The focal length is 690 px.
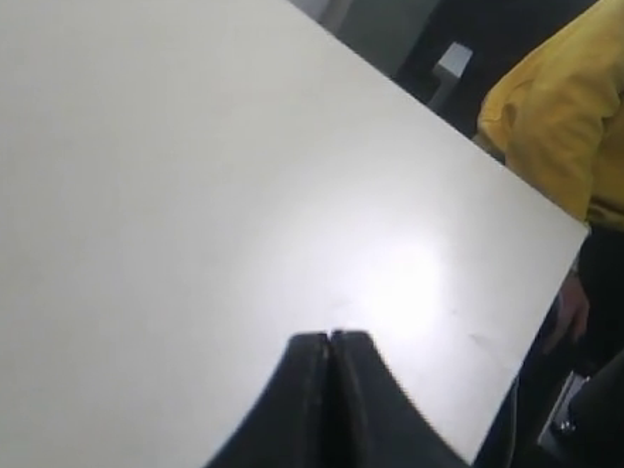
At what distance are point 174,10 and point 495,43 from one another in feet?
6.233

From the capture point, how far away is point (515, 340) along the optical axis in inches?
23.81

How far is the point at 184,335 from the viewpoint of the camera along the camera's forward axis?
42.6cm

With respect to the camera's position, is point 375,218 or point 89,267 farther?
point 375,218

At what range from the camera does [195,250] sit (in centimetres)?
48.9

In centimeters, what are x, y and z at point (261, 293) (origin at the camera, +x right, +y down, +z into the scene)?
(-3.6, 4.1, 48.9)

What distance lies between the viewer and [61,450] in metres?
0.337

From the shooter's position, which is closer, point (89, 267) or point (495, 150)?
point (89, 267)

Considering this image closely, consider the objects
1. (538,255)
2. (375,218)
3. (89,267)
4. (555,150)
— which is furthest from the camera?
(555,150)

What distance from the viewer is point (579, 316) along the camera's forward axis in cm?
99.8

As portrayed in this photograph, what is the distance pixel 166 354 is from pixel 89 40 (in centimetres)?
36.2

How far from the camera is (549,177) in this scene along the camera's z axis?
107.4 cm

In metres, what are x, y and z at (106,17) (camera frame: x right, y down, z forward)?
(-0.206, -0.217, 0.694)

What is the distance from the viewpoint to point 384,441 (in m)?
0.082

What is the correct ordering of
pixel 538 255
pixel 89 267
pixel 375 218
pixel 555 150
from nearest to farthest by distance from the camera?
1. pixel 89 267
2. pixel 375 218
3. pixel 538 255
4. pixel 555 150

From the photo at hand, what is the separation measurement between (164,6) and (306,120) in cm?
21.6

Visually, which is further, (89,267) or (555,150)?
(555,150)

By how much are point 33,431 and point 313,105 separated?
516mm

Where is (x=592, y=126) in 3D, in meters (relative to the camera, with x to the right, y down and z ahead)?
(0.433, -0.166, 1.068)

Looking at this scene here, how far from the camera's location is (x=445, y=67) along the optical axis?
1277mm

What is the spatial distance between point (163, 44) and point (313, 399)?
67.2cm

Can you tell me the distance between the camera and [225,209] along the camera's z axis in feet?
1.785

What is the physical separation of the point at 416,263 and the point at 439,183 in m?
0.188
